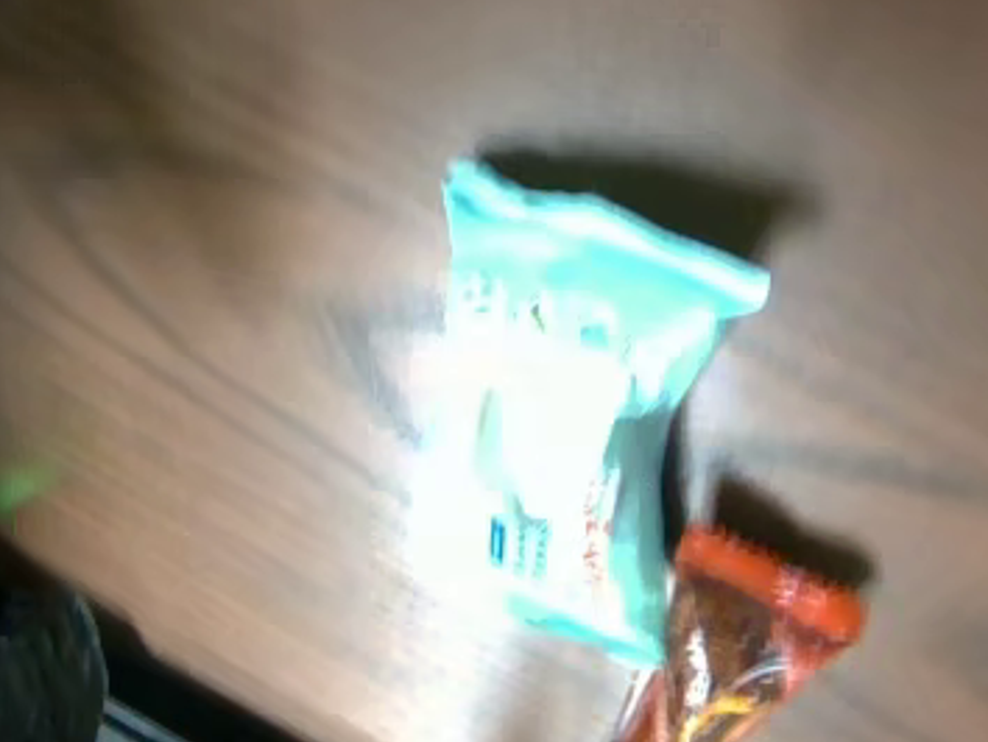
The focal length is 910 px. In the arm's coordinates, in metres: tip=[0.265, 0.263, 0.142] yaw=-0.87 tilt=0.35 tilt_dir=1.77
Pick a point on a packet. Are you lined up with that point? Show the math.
Packet: pixel (576, 422)
Going straight down, the gripper lands at: (703, 340)
Offset right in the image ≈ -0.028 m
Offset up in the image ≈ -0.021 m
Image right, in the arm's axes = (cos(yaw), sin(yaw)) = (cos(-0.87), sin(-0.87)) = (0.645, -0.764)
Image up, in the arm's axes = (-sin(yaw), cos(yaw)) = (0.764, 0.645)
Move = offset right × image right + offset up × image up = -0.028 × (0.645, -0.764) + (-0.021) × (0.764, 0.645) = (-0.034, 0.008) m
New position = tip + move = (0.265, 0.263) + (-0.034, 0.008) = (0.231, 0.271) m
Length of the move = √((-0.034)² + 0.008²) = 0.035 m
Lined up (within 0.02 m)? 0.035 ≥ 0.02, so no
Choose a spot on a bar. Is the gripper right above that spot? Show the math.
Bar: pixel (735, 654)
Going straight down, the gripper lands at: (703, 340)
Offset right in the image ≈ 0.012 m
Offset up in the image ≈ -0.086 m
Image right, in the arm's axes = (cos(yaw), sin(yaw)) = (cos(-0.87), sin(-0.87)) = (0.645, -0.764)
Image up, in the arm's axes = (-sin(yaw), cos(yaw)) = (0.764, 0.645)
Move = offset right × image right + offset up × image up = 0.012 × (0.645, -0.764) + (-0.086) × (0.764, 0.645) = (-0.058, -0.065) m
New position = tip + move = (0.265, 0.263) + (-0.058, -0.065) = (0.207, 0.198) m
Length of the move = √((-0.058)² + (-0.065)²) = 0.087 m
Lined up (within 0.02 m)? 0.087 ≥ 0.02, so no
